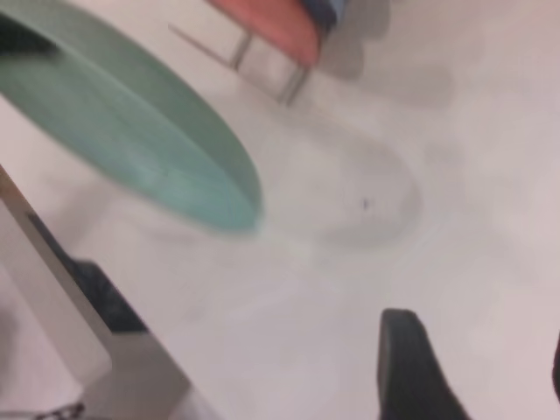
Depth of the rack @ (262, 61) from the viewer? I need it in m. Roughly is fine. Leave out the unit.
0.53
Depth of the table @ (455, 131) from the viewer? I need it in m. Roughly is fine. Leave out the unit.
0.41
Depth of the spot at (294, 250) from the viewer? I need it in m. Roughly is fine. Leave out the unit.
0.47
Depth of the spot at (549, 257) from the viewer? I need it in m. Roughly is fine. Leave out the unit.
0.36
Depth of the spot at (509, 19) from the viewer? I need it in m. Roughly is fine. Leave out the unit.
0.40
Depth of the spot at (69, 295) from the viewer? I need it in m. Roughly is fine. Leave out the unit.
1.35
